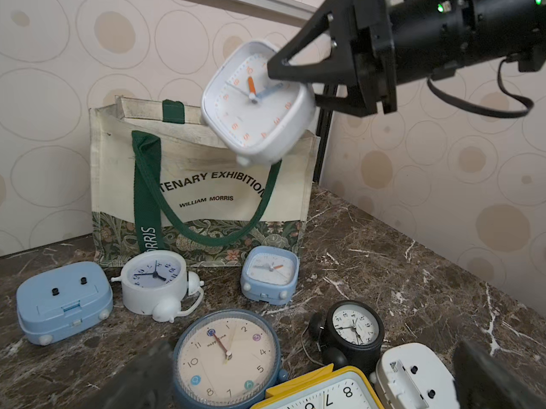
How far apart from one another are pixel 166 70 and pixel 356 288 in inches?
20.80

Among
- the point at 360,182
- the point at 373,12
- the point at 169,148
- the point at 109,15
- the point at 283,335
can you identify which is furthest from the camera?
the point at 360,182

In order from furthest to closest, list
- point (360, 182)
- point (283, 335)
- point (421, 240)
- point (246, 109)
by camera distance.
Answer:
point (360, 182)
point (421, 240)
point (283, 335)
point (246, 109)

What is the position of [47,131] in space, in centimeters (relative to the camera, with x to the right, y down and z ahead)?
(-35.6, -11.1, 51.1)

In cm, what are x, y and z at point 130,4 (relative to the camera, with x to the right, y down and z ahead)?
(-23.0, -31.0, 49.8)

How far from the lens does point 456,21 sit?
0.174 metres

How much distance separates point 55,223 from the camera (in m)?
0.572

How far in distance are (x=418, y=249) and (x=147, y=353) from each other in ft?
2.174

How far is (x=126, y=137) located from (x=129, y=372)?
0.378 metres

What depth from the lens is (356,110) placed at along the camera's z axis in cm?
25.0

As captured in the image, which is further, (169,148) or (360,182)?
(360,182)

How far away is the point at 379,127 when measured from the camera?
756 mm

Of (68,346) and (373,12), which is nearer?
(373,12)

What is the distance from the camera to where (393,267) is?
57.0 cm

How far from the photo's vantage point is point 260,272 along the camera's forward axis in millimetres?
480

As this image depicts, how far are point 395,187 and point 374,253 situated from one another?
24.0 centimetres

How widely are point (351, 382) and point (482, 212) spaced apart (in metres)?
0.499

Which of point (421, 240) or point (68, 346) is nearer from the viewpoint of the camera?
point (68, 346)

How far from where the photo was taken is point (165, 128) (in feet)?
1.816

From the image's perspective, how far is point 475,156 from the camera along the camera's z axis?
585mm

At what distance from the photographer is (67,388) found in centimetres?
35.1

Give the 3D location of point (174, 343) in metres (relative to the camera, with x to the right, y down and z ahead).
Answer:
(-0.124, 0.169, 0.402)

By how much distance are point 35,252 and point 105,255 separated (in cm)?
11.3
